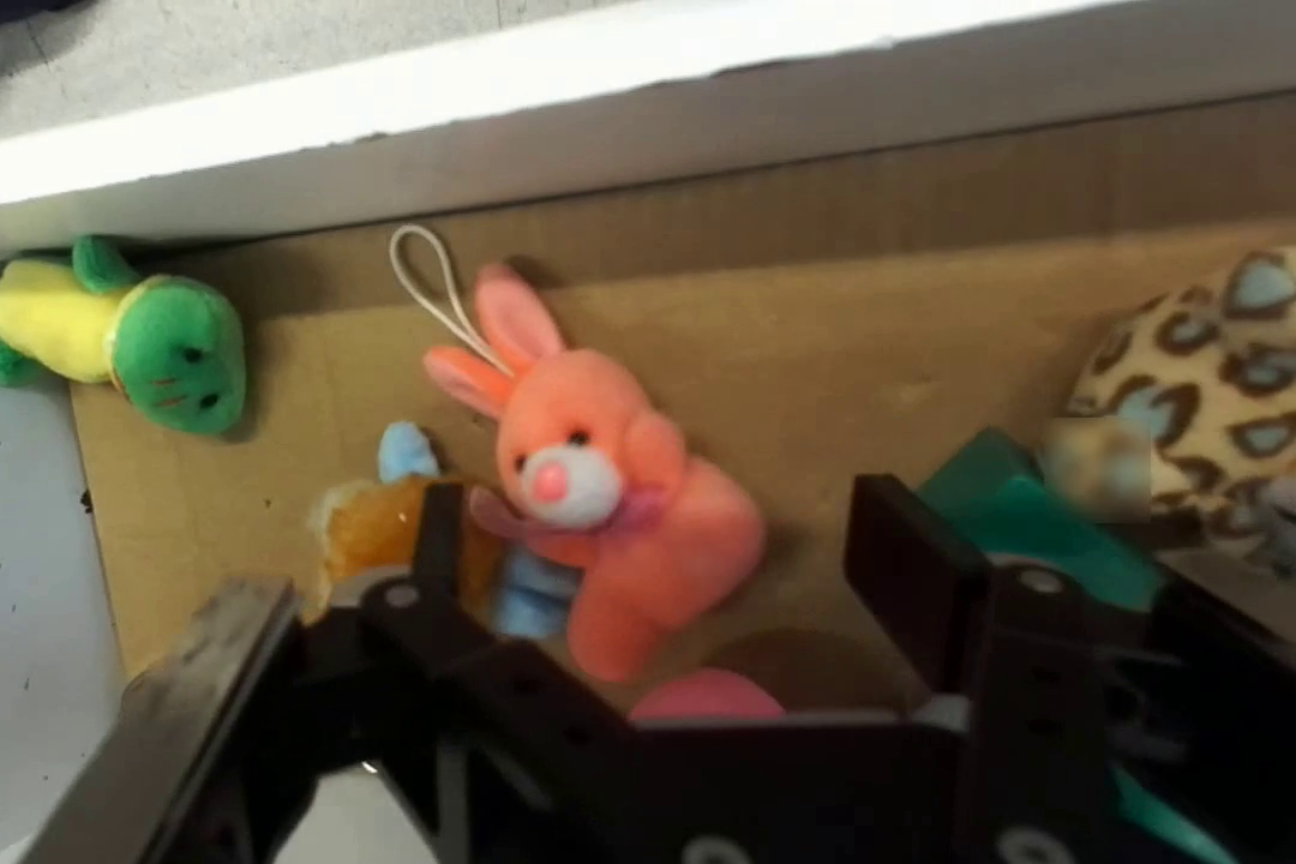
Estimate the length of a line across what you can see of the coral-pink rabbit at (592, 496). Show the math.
Physical size ≈ 7.8 cm
Opposite edges: (468, 352), (695, 617)
Size in pixels = √((695 - 468)² + (617 - 352)²) = 349 px
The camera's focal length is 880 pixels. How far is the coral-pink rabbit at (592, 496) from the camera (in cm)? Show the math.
Depth = focal length · physical size / size in pixels = 880 · 7.8 / 349 = 19.7 cm
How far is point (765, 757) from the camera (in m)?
0.088
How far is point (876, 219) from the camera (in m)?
0.171
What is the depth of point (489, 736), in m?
0.088
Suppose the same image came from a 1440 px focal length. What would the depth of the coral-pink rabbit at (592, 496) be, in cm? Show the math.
Depth = focal length · physical size / size in pixels = 1440 · 7.8 / 349 = 32.2 cm
